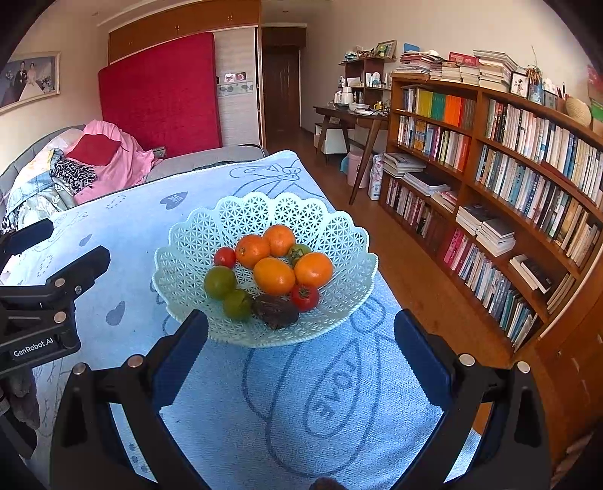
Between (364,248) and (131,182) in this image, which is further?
(131,182)

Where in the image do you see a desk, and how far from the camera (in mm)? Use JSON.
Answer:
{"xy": [354, 120], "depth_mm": 1602}

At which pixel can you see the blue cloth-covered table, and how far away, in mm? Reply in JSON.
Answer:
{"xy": [263, 395], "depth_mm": 157}

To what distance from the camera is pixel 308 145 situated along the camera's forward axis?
11.830 ft

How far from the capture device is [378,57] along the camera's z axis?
1508mm

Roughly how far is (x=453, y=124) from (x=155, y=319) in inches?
61.91

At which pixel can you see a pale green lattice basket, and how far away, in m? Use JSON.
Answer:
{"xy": [181, 264], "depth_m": 0.222}

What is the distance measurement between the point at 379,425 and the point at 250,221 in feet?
0.903

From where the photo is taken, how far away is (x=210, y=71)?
2183 millimetres

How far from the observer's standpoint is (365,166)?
1725mm

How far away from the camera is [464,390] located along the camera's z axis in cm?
4.8

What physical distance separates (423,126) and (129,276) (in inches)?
67.42

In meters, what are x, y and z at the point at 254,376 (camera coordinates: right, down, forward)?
(-0.037, 0.108, 0.170)

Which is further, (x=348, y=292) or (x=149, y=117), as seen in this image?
(x=149, y=117)

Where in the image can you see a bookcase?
(508, 181)

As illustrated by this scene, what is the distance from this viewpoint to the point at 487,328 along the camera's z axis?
891mm

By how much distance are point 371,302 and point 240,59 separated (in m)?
3.630

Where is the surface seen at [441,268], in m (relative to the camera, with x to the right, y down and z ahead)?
(0.906, 0.135, 1.273)

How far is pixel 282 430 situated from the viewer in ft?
0.439

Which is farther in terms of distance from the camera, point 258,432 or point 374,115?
point 374,115

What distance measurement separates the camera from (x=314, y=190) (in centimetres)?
42.6
